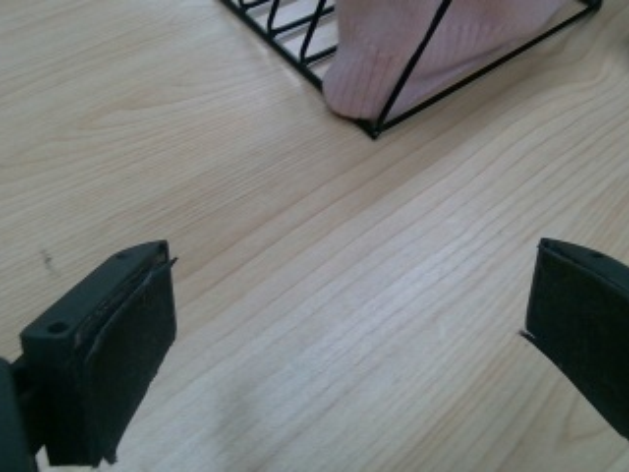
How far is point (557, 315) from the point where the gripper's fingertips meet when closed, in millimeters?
51

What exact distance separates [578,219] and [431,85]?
9.3 centimetres

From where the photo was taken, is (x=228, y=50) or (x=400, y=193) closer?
(x=400, y=193)

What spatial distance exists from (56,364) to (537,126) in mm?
231

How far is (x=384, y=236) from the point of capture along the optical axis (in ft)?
0.604

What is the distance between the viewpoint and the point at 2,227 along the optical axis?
18.3 cm

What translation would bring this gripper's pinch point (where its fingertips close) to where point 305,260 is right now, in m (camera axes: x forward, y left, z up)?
(0.064, 0.011, -0.003)

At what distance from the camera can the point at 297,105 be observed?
0.223m

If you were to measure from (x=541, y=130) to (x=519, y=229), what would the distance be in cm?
6.4

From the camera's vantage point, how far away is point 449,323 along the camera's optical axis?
165 millimetres

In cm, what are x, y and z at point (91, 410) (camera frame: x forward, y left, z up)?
(6.4, 3.4, -2.7)

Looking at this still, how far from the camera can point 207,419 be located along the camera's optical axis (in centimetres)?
14.6

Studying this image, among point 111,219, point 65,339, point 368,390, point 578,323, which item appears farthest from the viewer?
point 111,219

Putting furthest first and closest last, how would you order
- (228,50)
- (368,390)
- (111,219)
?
1. (228,50)
2. (111,219)
3. (368,390)

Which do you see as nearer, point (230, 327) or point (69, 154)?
point (230, 327)

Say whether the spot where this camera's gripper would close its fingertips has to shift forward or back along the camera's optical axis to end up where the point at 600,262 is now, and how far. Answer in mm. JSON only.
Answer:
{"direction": "back", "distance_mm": 32}

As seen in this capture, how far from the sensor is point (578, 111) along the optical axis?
225 mm

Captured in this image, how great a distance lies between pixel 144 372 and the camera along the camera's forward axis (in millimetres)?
83

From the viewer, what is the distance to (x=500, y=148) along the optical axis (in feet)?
0.692

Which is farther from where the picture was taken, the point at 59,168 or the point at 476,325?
the point at 59,168

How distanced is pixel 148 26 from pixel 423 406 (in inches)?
10.07

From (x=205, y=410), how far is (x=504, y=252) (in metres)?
0.134

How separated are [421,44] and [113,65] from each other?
16.9cm

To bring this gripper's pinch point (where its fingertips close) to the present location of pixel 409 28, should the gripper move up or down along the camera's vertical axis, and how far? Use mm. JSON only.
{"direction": "up", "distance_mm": 89}

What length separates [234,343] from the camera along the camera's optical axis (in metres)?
0.160

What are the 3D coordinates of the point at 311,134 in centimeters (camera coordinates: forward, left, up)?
(21.3, 0.2, 5.0)

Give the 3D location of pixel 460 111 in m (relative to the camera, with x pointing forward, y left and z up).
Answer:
(0.224, -0.076, 0.065)
